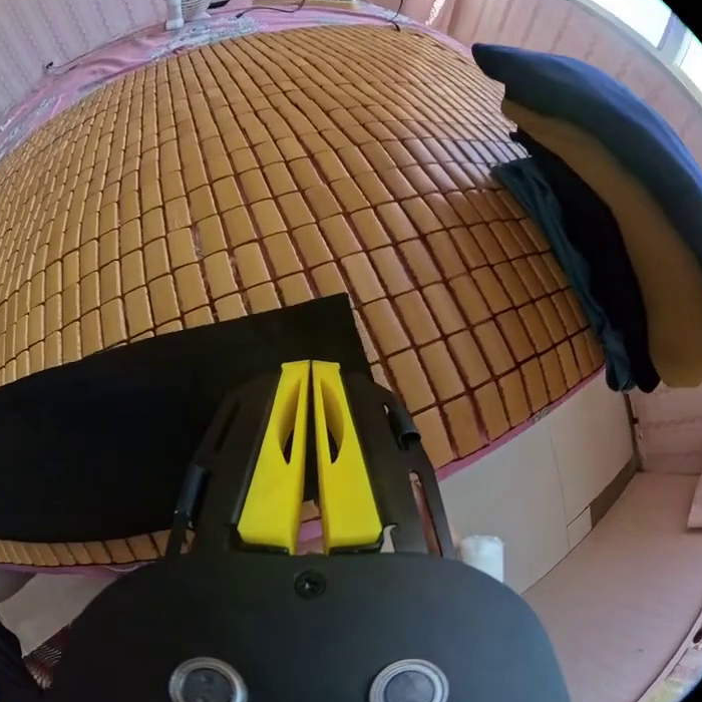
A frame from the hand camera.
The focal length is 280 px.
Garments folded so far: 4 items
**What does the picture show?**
A gripper with yellow fingers is held over a black cloth on a tan tiled mat, with a stack of folded fabric to the right.

**What's the camera depth reading for the point located at (109,434)? Round it.**
14 cm

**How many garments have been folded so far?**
So far, 4 items have been folded.

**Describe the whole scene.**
A black gripper with yellow fingers points at a bed-like surface covered by a mat of tan rectangular tiles. A black cloth lies flat in front of it, and a pile of folded blue, tan, black and teal fabric sits on the right. The walls around it are pinkish, and there is a bright window at the top right.

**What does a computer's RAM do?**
RAM temporarily holds the data and programs a computer is currently using.

**What's the camera's distance to point (205,320)? Round it.**
18 cm

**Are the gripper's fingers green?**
No, the gripper's fingers are yellow.

